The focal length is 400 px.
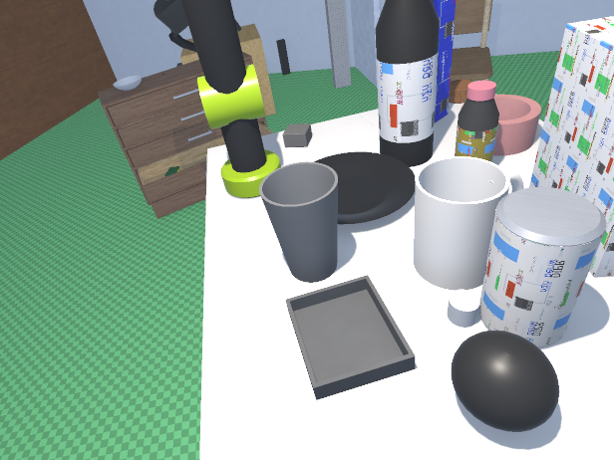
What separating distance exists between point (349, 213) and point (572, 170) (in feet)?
0.769

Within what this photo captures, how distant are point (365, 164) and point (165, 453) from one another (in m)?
1.134

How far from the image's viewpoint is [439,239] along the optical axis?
1.238 ft

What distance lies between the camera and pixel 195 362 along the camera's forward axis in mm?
1458

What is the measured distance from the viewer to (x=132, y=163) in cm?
220.9

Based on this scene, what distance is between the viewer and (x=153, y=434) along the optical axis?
1.274 metres

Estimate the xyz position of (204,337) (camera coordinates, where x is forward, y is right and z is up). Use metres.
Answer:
(0.404, -0.105, -0.109)

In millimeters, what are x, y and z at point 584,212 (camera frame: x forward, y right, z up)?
(293, 191, 13)

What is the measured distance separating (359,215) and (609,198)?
0.240 metres

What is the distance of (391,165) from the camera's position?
1.876 feet

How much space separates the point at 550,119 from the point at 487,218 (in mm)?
172

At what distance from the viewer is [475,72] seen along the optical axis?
77.26 inches

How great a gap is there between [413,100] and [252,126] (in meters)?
0.215

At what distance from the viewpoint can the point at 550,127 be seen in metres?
0.443

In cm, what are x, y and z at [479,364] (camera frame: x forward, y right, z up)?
(28.4, 11.5, -9.0)

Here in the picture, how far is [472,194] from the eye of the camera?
16.36 inches

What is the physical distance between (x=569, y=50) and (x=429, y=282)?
0.256m

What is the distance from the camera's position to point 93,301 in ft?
5.818
